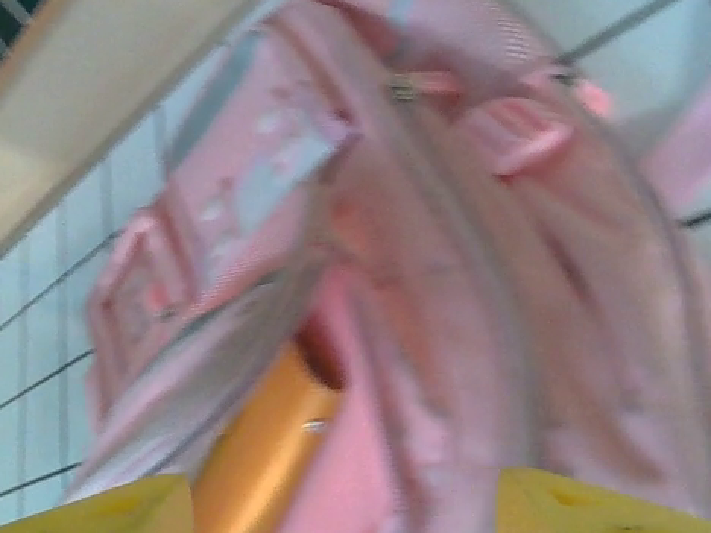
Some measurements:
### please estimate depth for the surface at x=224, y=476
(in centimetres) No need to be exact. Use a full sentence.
Measured from the camera, the surface at x=224, y=476 is 24 cm away.

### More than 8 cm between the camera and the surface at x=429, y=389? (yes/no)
yes

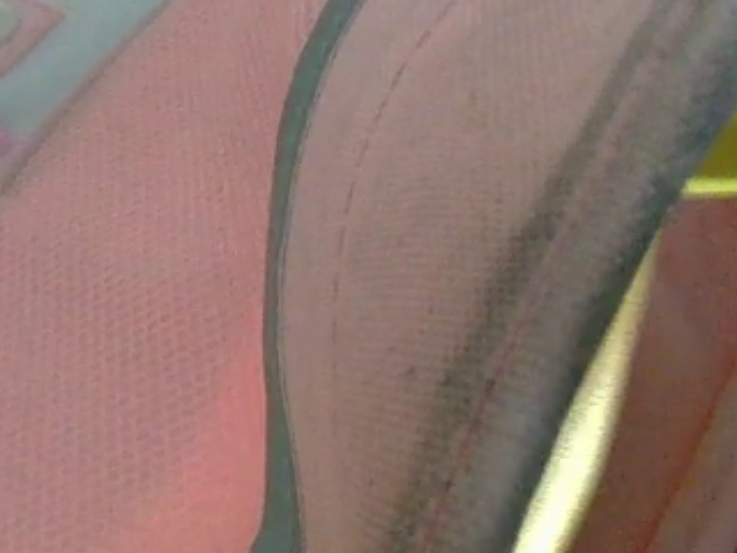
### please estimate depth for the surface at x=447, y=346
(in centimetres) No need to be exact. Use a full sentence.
Measured from the camera, the surface at x=447, y=346 is 7 cm away.

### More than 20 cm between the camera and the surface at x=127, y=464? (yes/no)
no

